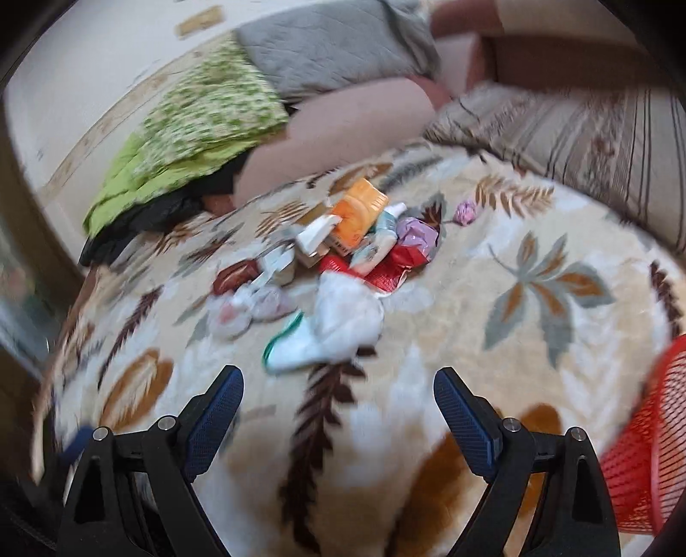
* **the surface at (408,405) range from camera:** 16.4 cm.
* **which farther the orange carton at (359,210) or the leaf-patterned blanket at (536,291):** The orange carton.
* **the small white tube at (380,242) z distance from camera:** 23.7 cm.
* **the red wrapper at (392,268) z-depth:** 24.9 cm.
* **distance from camera to the surface at (355,104):** 57.2 cm.
* **the surface at (246,149) distance to camera:** 57.1 cm.
* **estimated depth of the surface at (330,286):** 19.8 cm.
* **sensor-to-surface at (436,436) distance:** 14.3 cm.
